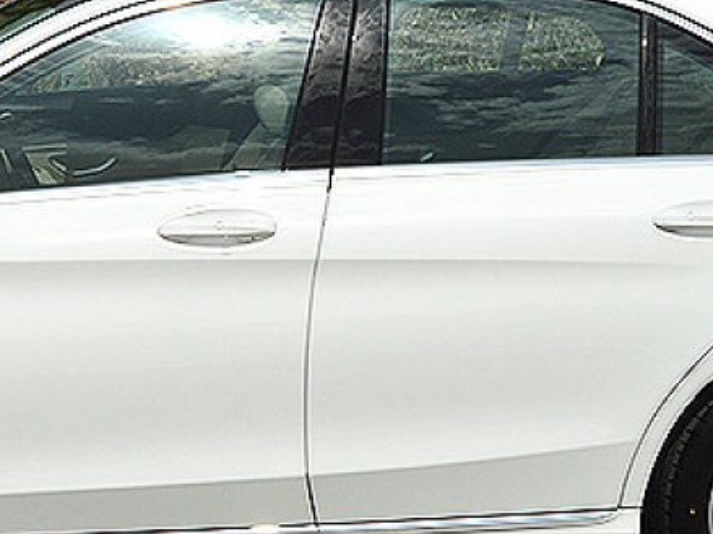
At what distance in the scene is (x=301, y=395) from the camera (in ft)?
14.2

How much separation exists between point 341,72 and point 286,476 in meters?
0.90

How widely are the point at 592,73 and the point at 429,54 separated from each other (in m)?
0.37

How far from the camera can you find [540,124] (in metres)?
4.50

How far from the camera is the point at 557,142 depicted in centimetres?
450

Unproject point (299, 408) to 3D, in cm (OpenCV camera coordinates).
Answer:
(-12, 31, 432)

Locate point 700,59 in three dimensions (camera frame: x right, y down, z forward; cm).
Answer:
(78, -47, 457)

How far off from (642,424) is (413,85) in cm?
91

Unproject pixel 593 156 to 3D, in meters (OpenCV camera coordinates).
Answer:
(0.53, -0.25, 4.49)

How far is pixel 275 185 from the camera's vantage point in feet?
14.2

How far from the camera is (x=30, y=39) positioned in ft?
14.5

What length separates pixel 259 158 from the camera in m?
4.37

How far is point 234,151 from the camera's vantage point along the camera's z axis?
4.38 meters

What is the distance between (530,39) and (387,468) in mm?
1026

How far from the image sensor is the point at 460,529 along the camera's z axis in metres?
4.45

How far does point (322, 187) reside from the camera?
171 inches
